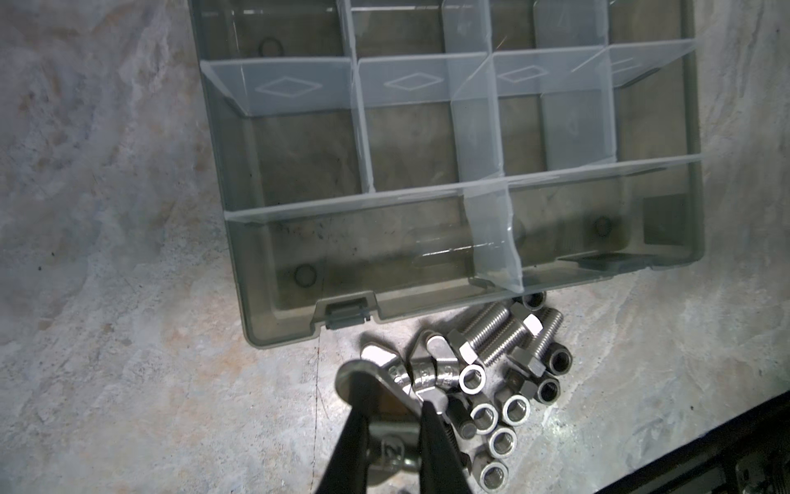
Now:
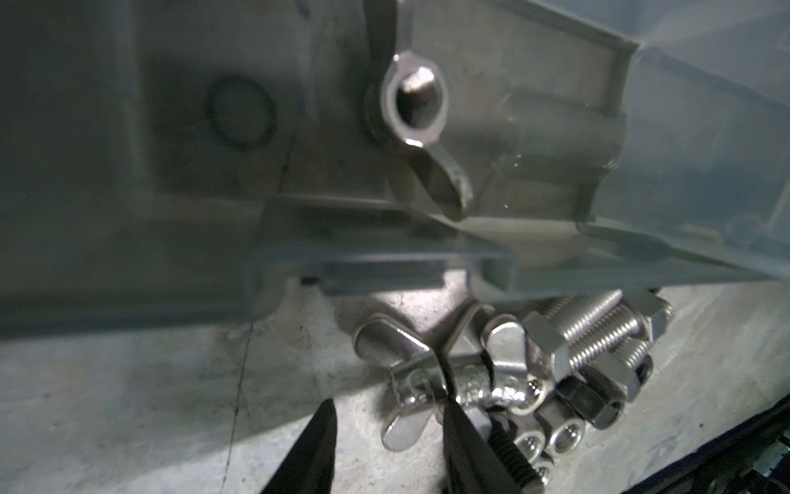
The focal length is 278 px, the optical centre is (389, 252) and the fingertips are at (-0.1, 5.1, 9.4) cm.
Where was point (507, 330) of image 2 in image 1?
[435, 340]
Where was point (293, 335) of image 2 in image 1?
[335, 359]
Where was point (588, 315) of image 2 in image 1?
[488, 326]
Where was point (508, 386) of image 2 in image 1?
[447, 372]
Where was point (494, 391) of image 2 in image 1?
[439, 375]
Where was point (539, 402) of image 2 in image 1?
[484, 385]
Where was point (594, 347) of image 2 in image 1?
[502, 345]
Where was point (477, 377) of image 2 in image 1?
[426, 368]
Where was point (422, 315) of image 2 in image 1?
[396, 341]
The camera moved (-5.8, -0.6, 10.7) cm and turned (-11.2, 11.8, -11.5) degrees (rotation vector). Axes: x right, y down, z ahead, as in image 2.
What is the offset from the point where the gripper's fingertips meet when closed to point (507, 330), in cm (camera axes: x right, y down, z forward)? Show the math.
Same point in image 1: (435, 340)
Lens distortion: small
Corrected for the turn = (435, 340) rotated by (11.2, -11.8, 11.5) degrees = (365, 284)
Shift in x = 365 − 507 = -142 px
Pixels from centre = 365 − 389 = -24 px
Depth = (focal length × move right − pixels from centre × move ahead) ÷ shift = (278 × (-5.8) − (-24) × 10.7) ÷ (-142) = (-1612.4 − (-256.8)) ÷ (-142) = -1355.6 ÷ (-142) = 9.5 cm
Right of the camera ≈ 4.0 cm
Down from the camera ≈ 2.5 cm
From the fingertips = (right, down, depth) − fingertips = (4.0, 2.5, 9.5) − (-0.1, 5.1, 9.4) = (4.1, -2.6, 0.1) cm
Would the fingertips close on that exact spot? no
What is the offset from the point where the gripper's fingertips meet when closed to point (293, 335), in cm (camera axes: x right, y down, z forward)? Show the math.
Same point in image 1: (335, 359)
Lens distortion: small, but non-square pixels can throw off triangulation
Estimated depth ≈ 8.9 cm
Right of the camera ≈ -3.1 cm
Down from the camera ≈ 2.5 cm
From the fingertips = (right, down, depth) − fingertips = (-3.1, 2.5, 8.9) − (-0.1, 5.1, 9.4) = (-3.0, -2.6, -0.5) cm
Would the fingertips close on that exact spot? no
